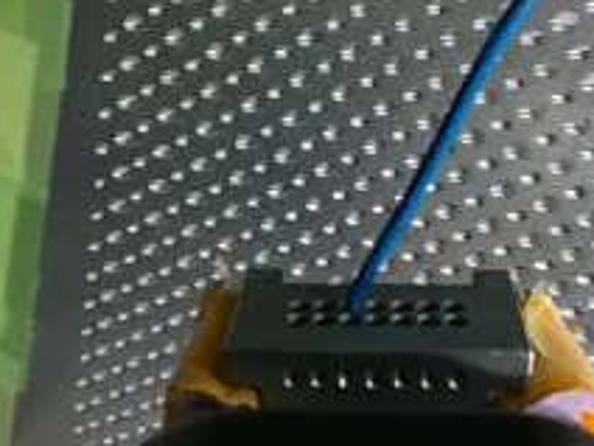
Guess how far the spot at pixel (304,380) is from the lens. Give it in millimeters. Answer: approximately 119 mm
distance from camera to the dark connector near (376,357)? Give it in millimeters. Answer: approximately 116 mm
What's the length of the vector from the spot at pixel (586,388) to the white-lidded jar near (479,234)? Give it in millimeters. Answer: no white-lidded jar in this image
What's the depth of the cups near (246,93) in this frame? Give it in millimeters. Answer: not in the image
